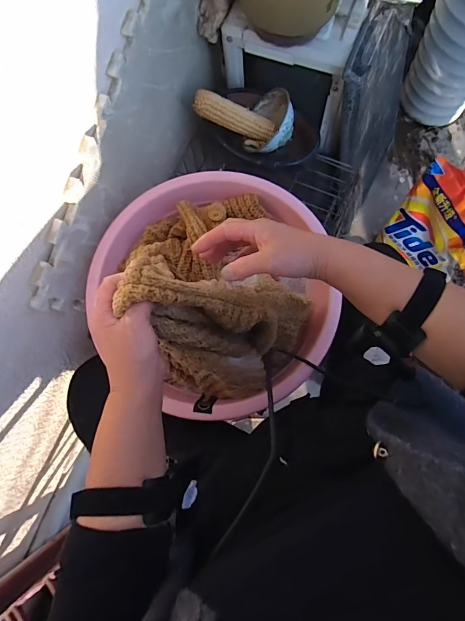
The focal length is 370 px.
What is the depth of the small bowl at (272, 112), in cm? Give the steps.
Edges: (269, 91), (269, 153)
Actual size ≈ 11.2 cm
Apparent size = 153 - 91 = 62 px
Distance from the camera = focal length * actual size / apparent size = 370 * 11.2 / 62 = 66.8 cm
